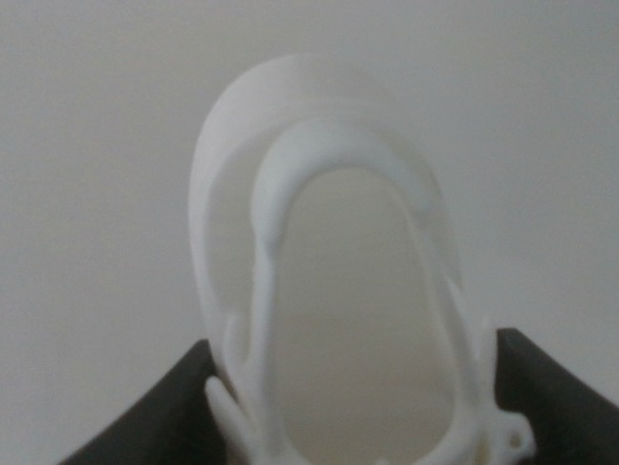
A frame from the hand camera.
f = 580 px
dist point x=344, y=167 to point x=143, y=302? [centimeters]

9.1 centimeters

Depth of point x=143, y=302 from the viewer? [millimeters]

224 millimeters

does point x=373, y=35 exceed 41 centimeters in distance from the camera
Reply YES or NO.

NO

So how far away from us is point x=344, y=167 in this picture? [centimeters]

21.5 centimeters

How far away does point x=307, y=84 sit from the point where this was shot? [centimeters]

22.6 centimeters

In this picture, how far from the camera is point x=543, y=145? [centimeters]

23.1 centimeters

